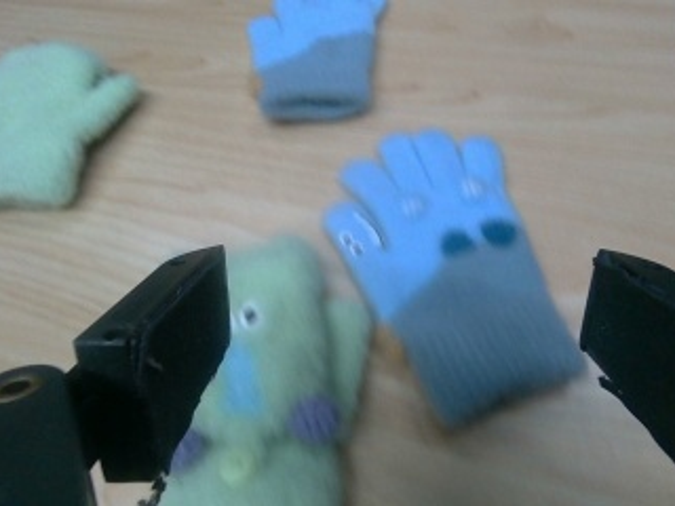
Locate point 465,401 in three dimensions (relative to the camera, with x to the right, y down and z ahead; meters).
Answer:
(0.041, 0.048, 0.146)

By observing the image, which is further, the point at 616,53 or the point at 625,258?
the point at 616,53

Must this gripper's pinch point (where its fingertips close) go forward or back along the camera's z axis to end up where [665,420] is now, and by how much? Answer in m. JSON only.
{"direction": "back", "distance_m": 0.043}

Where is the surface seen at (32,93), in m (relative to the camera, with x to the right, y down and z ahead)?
(-0.164, -0.086, 0.253)

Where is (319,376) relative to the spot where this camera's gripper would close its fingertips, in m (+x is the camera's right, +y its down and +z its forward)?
(-0.020, 0.034, 0.040)

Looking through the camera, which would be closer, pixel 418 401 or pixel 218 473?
pixel 218 473

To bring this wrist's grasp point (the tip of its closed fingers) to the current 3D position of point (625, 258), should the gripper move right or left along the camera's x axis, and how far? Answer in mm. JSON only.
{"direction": "right", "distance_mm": 38}

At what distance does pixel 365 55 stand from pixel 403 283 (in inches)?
5.57

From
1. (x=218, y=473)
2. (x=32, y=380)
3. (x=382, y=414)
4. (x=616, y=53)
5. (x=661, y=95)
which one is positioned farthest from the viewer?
(x=616, y=53)

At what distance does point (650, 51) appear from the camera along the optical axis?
0.25 m

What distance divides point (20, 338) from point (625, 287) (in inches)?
8.75

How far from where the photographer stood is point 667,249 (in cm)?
18.2

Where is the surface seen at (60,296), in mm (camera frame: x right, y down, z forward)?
(-122, 19, 208)

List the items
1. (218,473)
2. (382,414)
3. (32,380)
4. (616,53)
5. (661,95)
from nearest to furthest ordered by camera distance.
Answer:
(32,380), (218,473), (382,414), (661,95), (616,53)

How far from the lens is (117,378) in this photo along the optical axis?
64 millimetres

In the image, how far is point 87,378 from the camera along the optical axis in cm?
6.4

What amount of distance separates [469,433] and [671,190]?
144mm

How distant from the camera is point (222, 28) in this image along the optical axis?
306 millimetres

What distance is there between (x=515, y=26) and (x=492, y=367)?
222mm

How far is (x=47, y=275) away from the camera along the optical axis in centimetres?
21.5

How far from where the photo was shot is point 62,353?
0.630 ft

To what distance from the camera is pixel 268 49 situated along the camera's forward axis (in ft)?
0.90

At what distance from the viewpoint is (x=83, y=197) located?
23.8 cm

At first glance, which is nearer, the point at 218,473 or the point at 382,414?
the point at 218,473

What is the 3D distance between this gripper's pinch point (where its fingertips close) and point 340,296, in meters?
0.08

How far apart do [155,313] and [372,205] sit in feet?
0.47

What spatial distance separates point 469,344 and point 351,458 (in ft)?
0.18
